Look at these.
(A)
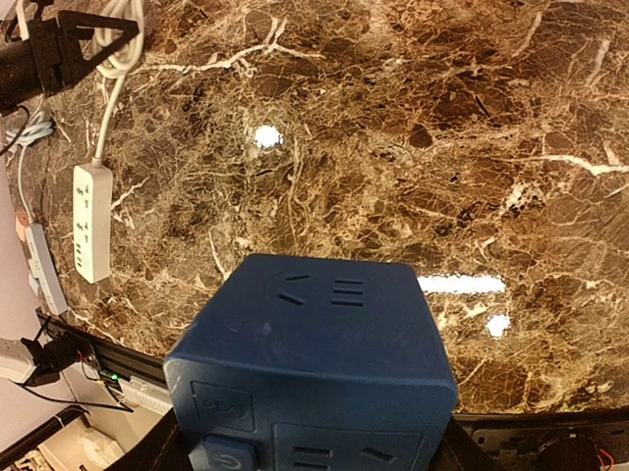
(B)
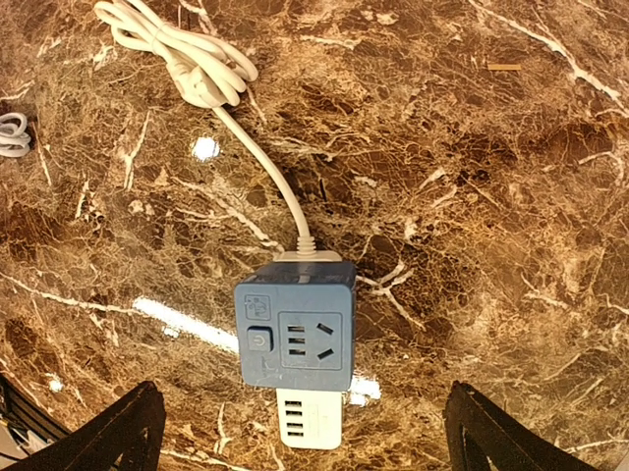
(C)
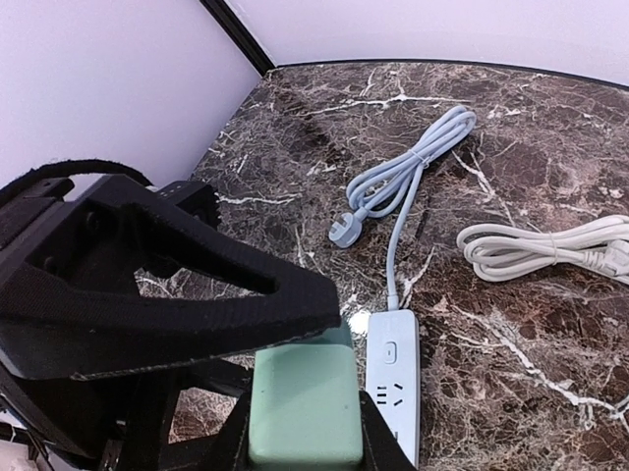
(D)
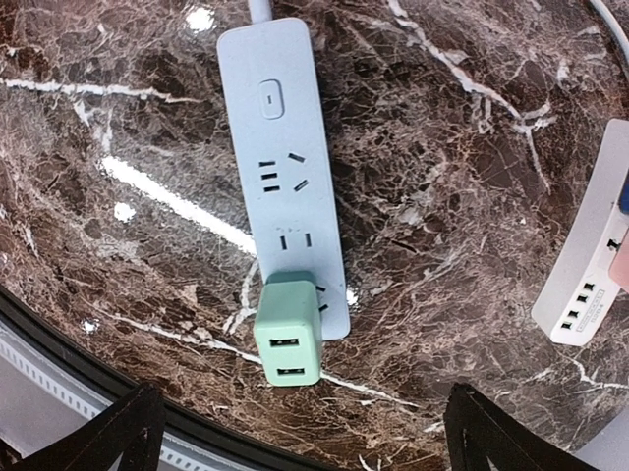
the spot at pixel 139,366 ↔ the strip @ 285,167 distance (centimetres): 22.1
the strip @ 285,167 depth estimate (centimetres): 15.7
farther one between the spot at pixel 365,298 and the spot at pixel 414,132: spot at pixel 365,298
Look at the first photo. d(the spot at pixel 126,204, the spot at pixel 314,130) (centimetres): 25.0
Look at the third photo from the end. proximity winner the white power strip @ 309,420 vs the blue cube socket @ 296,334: blue cube socket
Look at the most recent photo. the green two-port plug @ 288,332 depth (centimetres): 13.5
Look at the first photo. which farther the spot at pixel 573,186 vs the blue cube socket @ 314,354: spot at pixel 573,186
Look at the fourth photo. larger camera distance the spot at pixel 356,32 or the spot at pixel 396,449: spot at pixel 396,449
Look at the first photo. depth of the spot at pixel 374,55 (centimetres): 21.2
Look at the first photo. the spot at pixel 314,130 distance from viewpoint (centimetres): 24.6
